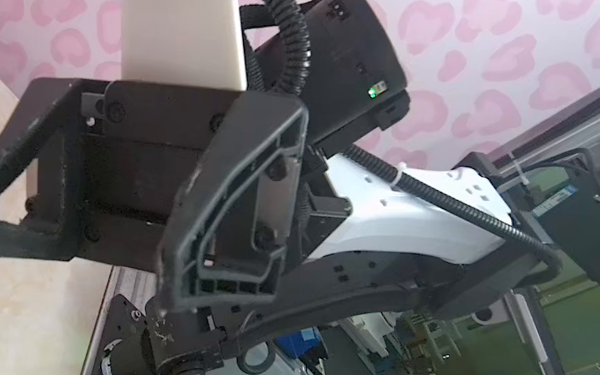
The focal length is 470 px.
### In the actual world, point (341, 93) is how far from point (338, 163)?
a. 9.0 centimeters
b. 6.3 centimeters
a. 9.0 centimeters

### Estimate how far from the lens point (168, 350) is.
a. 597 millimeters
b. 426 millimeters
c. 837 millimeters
b. 426 millimeters

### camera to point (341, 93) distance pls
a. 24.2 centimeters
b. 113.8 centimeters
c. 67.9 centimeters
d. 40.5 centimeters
a. 24.2 centimeters

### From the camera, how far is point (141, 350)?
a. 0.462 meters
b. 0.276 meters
a. 0.462 meters

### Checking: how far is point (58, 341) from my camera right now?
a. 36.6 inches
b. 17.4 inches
b. 17.4 inches

